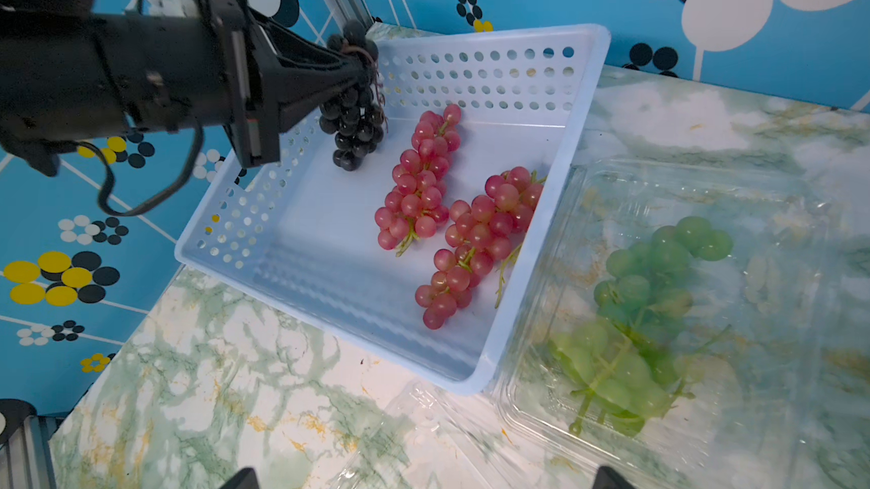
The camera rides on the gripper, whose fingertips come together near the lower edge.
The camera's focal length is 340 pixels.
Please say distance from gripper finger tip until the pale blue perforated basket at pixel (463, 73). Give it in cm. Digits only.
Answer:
32.4
